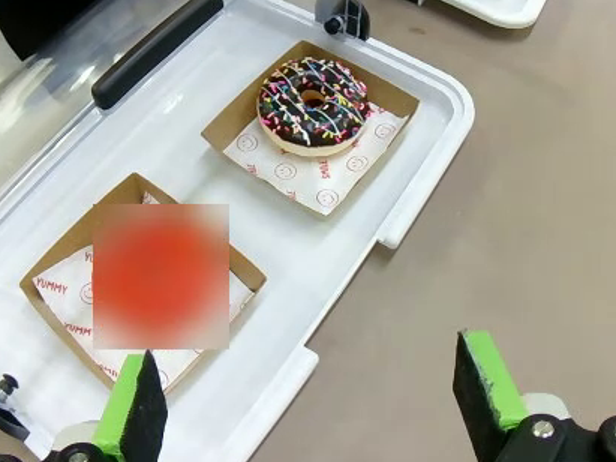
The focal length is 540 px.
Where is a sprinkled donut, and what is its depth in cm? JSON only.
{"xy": [313, 104], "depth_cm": 46.1}
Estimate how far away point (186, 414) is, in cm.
35.1
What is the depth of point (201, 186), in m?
0.45
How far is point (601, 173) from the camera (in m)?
0.46
